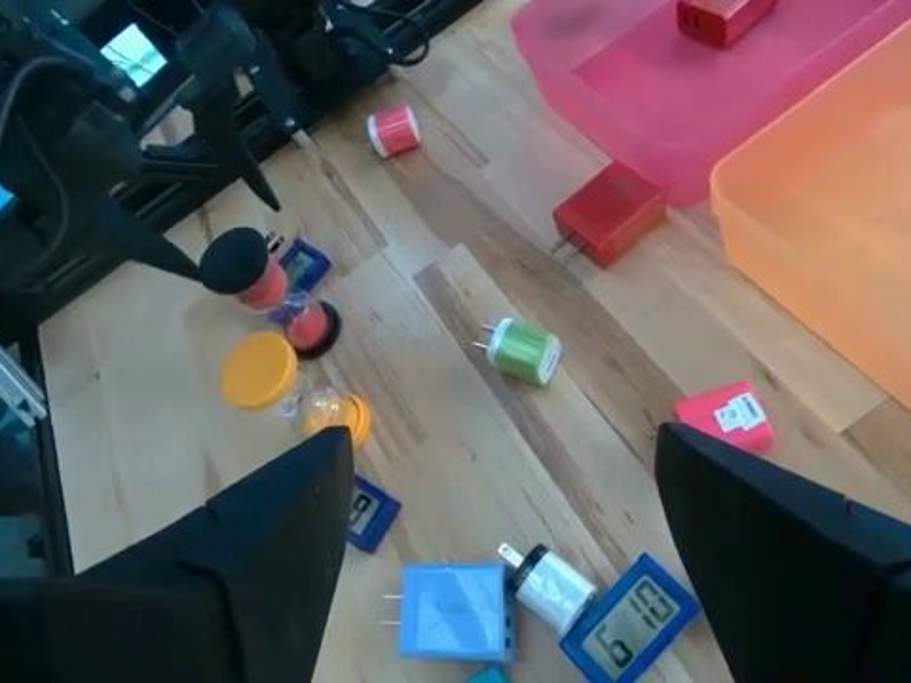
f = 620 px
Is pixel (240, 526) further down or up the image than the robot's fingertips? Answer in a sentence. Pixel (240, 526) is further down in the image.
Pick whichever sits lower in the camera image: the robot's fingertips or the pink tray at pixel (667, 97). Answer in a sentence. In the camera image, the robot's fingertips appear lower than the pink tray at pixel (667, 97).
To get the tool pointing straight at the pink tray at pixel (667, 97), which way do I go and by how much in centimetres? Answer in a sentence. In the wrist camera view, aligning the jaws with the pink tray at pixel (667, 97) takes a move of 14.1cm right and 6.5cm up.
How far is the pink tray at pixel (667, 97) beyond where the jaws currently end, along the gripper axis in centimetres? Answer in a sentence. Along where the gripper points, the separation between its tips and the pink tray at pixel (667, 97) is 38.1cm.
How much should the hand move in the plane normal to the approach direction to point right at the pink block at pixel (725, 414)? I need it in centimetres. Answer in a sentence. Aligning the claw with the pink block at pixel (725, 414) in the gripper frame takes 12.1cm right and 8.3cm down.
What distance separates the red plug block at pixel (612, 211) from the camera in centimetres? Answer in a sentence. The camera depth at the red plug block at pixel (612, 211) is 38.4cm.
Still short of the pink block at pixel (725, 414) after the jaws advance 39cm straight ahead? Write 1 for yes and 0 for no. 0
